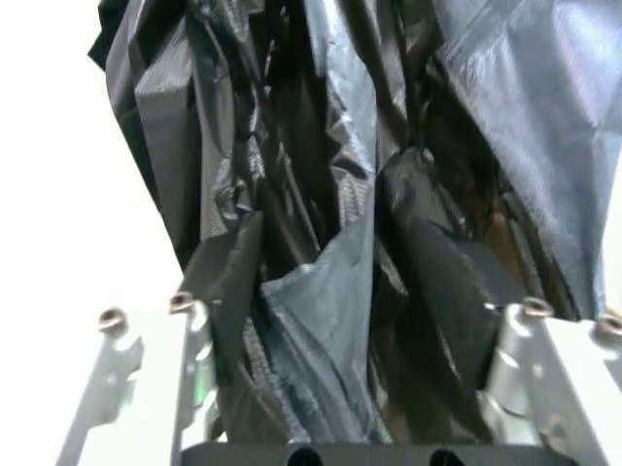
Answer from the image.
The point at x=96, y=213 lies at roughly 0.26 m from the camera.
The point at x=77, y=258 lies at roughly 0.27 m from the camera.
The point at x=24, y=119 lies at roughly 0.21 m from the camera.
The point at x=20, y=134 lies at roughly 0.21 m from the camera.
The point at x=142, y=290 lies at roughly 0.32 m from the camera.
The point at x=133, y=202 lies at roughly 0.27 m from the camera.
